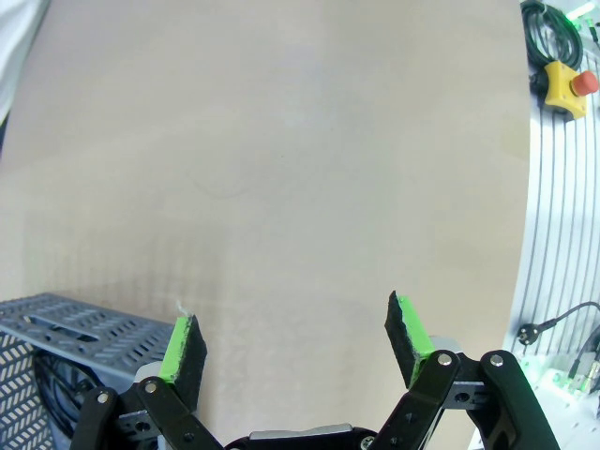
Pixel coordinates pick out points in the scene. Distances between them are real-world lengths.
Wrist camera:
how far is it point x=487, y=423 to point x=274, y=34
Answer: 333 millimetres.
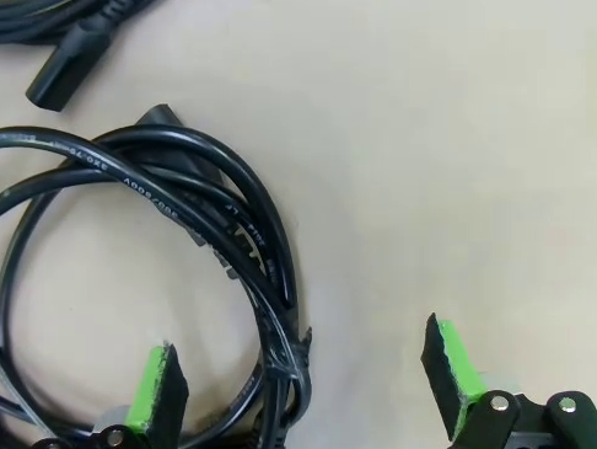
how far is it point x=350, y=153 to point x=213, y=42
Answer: 60 millimetres.
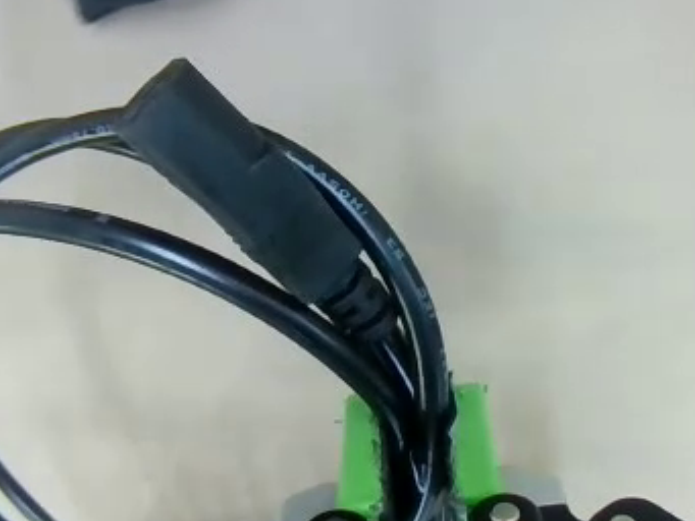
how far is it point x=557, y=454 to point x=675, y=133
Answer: 147 millimetres.
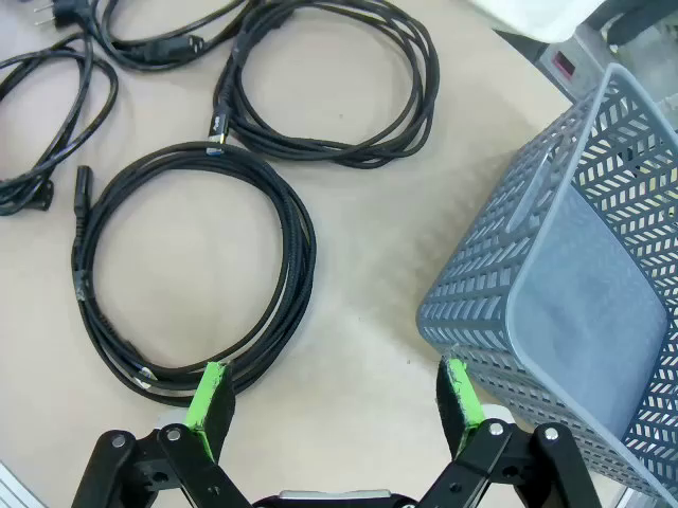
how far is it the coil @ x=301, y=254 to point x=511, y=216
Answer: 131 millimetres.
